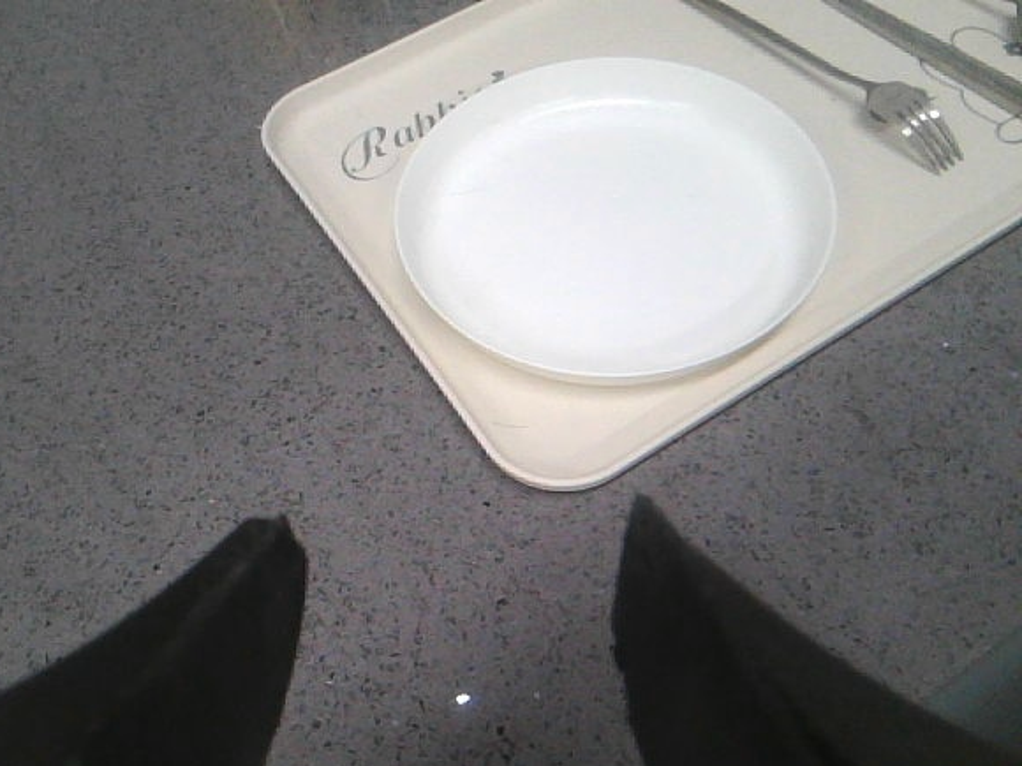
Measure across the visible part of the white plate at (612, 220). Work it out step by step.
Real size: about 18.2 cm
Edges: (395, 220), (834, 220)
Size in the image = 834 - 395 = 439 px
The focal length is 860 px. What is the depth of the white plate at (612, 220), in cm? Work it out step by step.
Depth = focal length * real size / size in the image = 860 * 18.2 / 439 = 35.7 cm
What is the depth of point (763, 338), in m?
0.331
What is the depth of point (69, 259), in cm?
41.2
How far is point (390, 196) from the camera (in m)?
0.409
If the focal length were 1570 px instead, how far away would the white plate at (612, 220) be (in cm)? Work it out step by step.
Depth = focal length * real size / size in the image = 1570 * 18.2 / 439 = 65.1 cm
